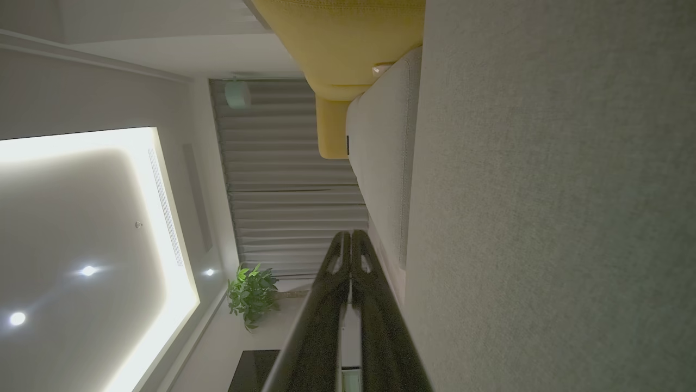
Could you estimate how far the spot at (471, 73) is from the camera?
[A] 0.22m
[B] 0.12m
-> [A] 0.22m
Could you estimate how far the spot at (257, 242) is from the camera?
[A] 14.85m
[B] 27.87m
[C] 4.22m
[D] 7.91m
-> [C] 4.22m
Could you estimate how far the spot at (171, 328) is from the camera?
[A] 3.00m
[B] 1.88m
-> [A] 3.00m
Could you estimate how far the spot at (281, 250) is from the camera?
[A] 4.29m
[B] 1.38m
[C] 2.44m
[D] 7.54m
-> [A] 4.29m
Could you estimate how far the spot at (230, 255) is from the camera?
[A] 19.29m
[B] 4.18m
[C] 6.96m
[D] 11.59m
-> [B] 4.18m
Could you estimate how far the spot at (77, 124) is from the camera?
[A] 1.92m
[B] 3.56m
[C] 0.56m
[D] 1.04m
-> [A] 1.92m
